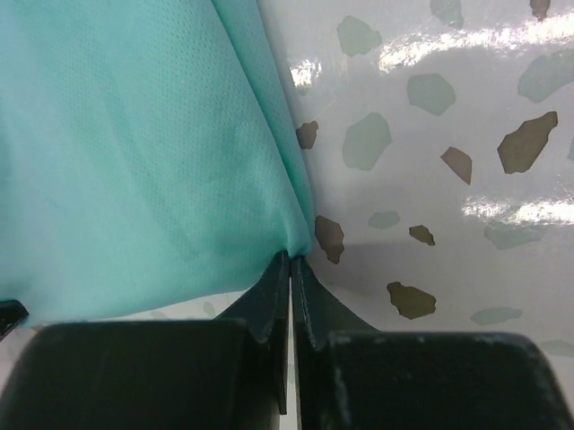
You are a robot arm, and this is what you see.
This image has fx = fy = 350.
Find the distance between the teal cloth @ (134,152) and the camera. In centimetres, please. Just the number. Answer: 14.9
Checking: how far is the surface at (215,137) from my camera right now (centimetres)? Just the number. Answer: 13.2
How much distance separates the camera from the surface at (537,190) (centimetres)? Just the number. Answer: 11.1
